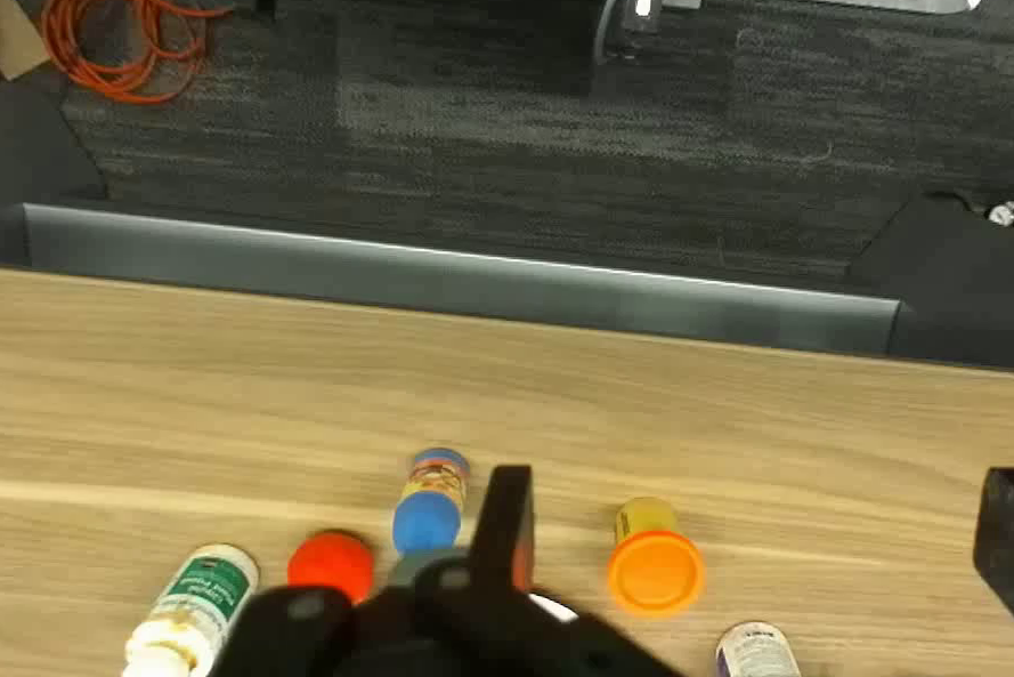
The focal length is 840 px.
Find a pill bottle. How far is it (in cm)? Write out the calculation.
Location: (757, 652)
Edges: (716, 657), (790, 649)
Size in the image = √((790 − 716)² + (657 − 649)²) = 74 px
Actual size ≈ 4.7 cm
Depth = focal length × actual size / size in the image = 840 × 4.7 / 74 = 53.4 cm
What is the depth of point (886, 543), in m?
0.511
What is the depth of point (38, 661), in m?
0.506
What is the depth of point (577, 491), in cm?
48.7
